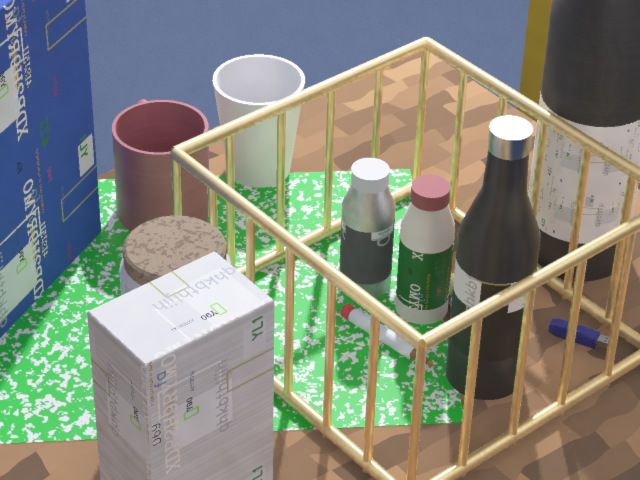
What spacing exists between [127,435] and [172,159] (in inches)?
9.78

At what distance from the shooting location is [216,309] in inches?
43.82

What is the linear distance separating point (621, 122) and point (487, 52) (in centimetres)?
172.0

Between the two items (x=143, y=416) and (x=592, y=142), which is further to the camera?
(x=592, y=142)

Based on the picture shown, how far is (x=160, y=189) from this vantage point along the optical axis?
1.430m

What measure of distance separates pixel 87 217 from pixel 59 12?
206 millimetres

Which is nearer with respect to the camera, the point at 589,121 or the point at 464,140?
the point at 589,121

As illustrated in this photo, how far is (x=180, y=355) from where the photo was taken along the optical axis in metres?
1.088

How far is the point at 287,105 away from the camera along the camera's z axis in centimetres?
134.5

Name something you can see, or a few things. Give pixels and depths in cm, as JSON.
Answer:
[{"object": "marker", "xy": [385, 333], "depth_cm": 135.7}, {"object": "mug", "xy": [153, 169], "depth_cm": 141.7}]

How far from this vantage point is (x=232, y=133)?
4.327ft

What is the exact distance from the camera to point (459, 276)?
1.264 metres

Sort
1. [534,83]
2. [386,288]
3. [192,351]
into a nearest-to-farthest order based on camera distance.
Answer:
[192,351]
[386,288]
[534,83]

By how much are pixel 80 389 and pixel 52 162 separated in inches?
7.13

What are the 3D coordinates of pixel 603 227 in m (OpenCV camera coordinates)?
(0.230, -0.010, 1.398)

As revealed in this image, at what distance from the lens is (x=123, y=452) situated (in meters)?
1.153

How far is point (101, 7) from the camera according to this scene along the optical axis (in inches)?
123.18

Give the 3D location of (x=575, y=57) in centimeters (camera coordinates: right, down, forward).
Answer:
(19.4, -13.8, 130.7)
